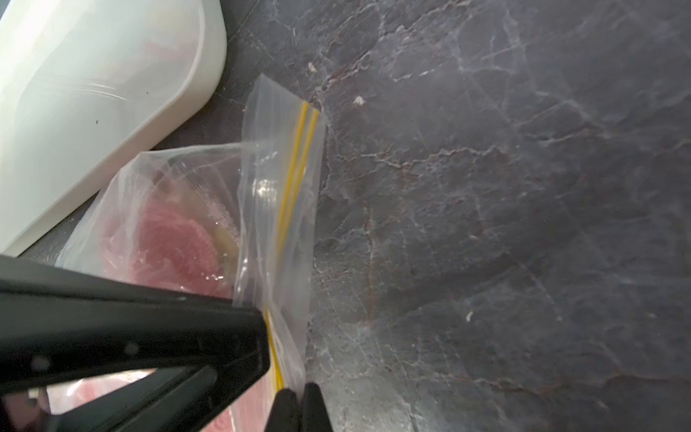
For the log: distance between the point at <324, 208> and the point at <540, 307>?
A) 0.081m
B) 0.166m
A
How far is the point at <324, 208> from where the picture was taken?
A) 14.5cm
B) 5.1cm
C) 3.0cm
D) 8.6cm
A
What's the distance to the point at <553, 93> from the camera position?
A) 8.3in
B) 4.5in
B
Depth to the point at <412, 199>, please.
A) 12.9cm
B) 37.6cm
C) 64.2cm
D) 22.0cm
A
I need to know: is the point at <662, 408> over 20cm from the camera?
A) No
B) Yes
A
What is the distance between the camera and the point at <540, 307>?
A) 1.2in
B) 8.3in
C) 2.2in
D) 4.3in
D
